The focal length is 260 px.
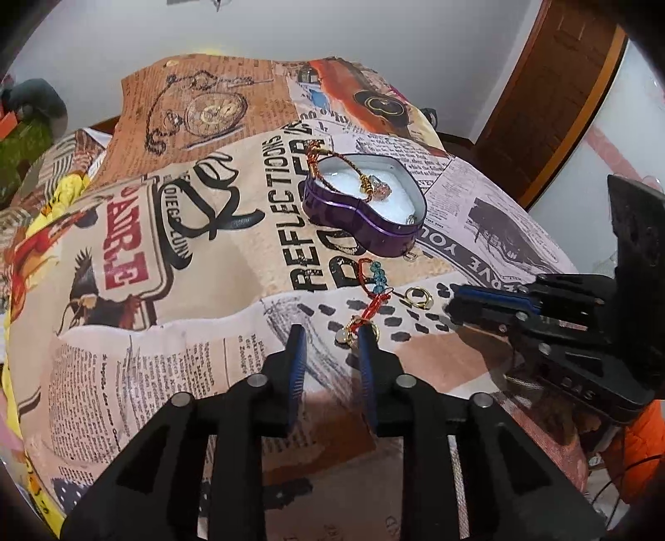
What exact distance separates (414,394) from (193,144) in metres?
0.48

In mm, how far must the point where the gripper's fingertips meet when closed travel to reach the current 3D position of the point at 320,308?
21

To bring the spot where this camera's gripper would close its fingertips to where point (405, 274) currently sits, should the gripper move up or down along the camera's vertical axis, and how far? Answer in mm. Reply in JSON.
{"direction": "up", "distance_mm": 30}

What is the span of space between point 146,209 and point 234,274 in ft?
0.37

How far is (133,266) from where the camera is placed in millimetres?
153

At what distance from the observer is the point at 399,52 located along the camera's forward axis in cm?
109.1

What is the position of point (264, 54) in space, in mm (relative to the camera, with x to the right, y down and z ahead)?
(-355, -1101, 938)

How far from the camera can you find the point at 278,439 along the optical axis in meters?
0.09

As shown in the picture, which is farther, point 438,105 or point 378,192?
point 438,105

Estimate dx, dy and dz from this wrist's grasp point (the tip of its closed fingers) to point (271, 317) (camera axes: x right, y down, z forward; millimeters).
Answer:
(-34, -8, 6)

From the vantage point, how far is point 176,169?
31.8 centimetres

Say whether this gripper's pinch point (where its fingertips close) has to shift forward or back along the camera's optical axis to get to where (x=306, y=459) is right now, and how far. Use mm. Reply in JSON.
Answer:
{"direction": "back", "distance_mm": 41}

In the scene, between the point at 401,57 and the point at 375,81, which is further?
the point at 401,57

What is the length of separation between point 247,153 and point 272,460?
11.36 inches

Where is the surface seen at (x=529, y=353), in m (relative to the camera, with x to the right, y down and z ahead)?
(0.097, 0.042, 0.094)

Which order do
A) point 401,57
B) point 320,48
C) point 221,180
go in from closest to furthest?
point 221,180
point 320,48
point 401,57

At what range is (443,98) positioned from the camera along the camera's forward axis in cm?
146.0

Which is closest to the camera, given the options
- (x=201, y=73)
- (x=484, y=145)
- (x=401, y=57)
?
(x=201, y=73)

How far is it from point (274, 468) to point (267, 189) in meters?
0.20

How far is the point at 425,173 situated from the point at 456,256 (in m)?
0.13

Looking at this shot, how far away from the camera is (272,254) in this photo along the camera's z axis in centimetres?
16.5

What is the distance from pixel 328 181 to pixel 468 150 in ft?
7.45

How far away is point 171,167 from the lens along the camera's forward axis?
32.5 centimetres

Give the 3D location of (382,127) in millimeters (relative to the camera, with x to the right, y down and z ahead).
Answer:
(117, -338, 543)

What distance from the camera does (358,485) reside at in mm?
84

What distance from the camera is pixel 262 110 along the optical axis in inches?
15.74

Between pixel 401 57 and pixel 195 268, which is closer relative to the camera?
pixel 195 268
